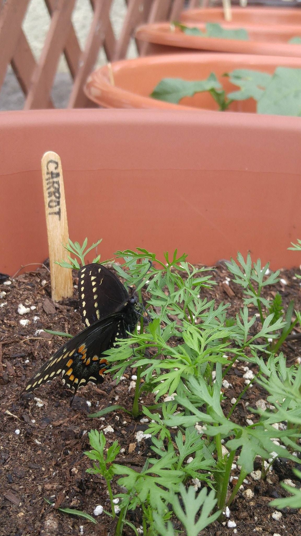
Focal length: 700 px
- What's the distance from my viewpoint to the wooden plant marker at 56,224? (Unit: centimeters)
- Around 43.2 cm.
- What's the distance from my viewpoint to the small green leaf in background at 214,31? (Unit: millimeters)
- Around 828 mm.
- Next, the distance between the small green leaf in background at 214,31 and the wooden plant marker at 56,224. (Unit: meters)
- Around 0.489 m.
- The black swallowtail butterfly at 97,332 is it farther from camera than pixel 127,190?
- Nope.
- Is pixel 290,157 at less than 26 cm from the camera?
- Nope.
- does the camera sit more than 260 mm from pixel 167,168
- Yep.
